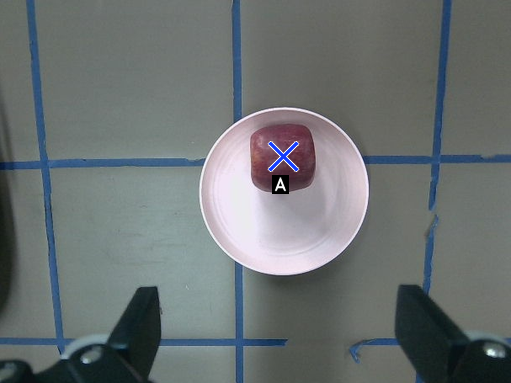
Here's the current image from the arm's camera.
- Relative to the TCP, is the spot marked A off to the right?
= Yes.
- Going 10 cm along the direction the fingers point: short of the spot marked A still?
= Yes.
